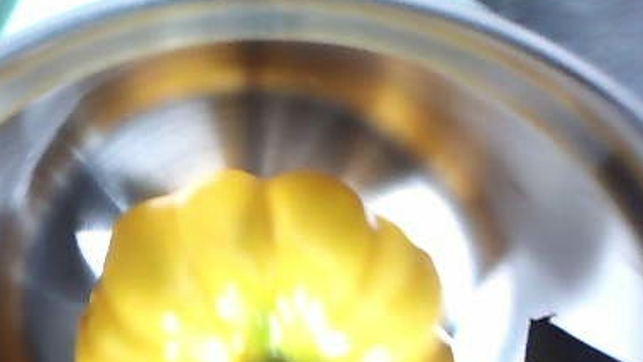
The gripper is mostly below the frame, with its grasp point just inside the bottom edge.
How far are the pincers' tips from the yellow pumpkin at (x=261, y=354)? Tell me briefly. Answer: About 1.8cm.
